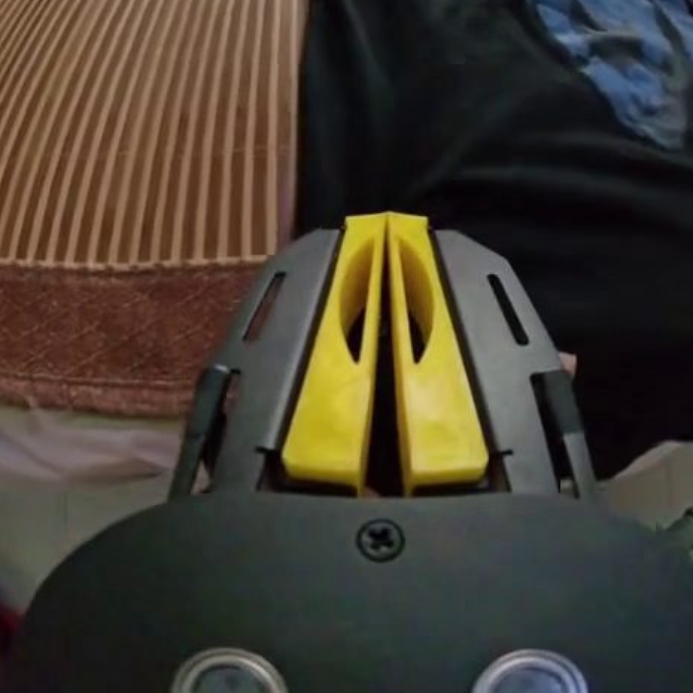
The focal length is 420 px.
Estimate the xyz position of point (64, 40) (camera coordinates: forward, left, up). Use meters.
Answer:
(0.477, 0.488, 0.456)

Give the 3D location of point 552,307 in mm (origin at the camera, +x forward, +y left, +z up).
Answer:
(495, -260, 39)

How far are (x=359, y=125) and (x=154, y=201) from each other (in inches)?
11.48

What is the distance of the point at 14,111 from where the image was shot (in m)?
0.45

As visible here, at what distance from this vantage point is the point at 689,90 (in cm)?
55.9

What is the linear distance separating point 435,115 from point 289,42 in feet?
0.85

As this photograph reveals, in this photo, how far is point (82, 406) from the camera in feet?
1.36

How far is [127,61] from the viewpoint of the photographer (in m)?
0.48

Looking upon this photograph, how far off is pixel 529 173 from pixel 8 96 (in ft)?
2.65

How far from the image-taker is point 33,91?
1.494 ft

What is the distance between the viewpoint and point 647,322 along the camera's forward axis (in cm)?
49.4

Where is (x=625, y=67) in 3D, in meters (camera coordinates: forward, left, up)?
(0.544, -0.524, 0.482)

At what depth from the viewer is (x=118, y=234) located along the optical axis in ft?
1.45

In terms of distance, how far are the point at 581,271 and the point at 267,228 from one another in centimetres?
41.0

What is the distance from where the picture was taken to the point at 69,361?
41.1 cm

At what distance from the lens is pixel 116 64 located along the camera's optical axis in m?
0.48

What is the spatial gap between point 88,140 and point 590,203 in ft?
2.31

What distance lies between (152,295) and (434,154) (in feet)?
1.31
